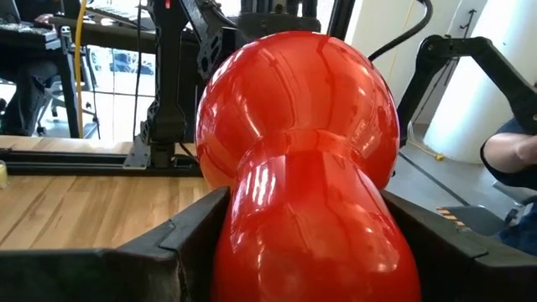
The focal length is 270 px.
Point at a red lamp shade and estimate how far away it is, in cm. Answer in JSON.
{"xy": [299, 130], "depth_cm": 9.8}
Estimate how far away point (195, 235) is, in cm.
6.9
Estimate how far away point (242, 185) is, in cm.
8.8
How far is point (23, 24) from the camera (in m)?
1.61
